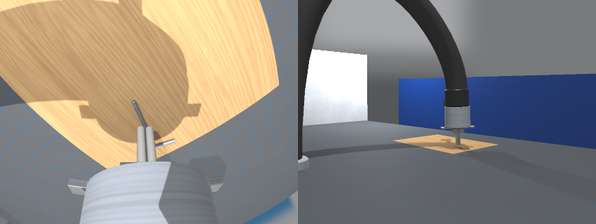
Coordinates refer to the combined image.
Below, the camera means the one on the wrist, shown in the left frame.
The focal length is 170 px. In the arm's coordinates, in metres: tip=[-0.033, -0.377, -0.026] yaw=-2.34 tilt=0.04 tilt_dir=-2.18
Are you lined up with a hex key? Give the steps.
Hex key: at (145, 125)
Spot straight below the gripper: (143, 127)
Error right in the image ≈ 0.001 m
Error up in the image ≈ 0.004 m
Image right, in the arm's axes = (cos(yaw), sin(yaw)) = (cos(-2.34), sin(-2.34)) = (-0.696, -0.718)
Image up, in the arm's axes = (-sin(yaw), cos(yaw)) = (0.718, -0.696)
Move = error right × image right + error up × image up = 0.001 × (-0.696, -0.718) + 0.004 × (0.718, -0.696) = (0.002, -0.004) m
Goal = tip + move = (-0.033, -0.377) + (0.002, -0.004) = (-0.031, -0.381) m
Length of the move = √(0.002² + (-0.004)²) = 0.004 m
Lined up (within 0.02 m)? 0.004 < 0.02, so yes
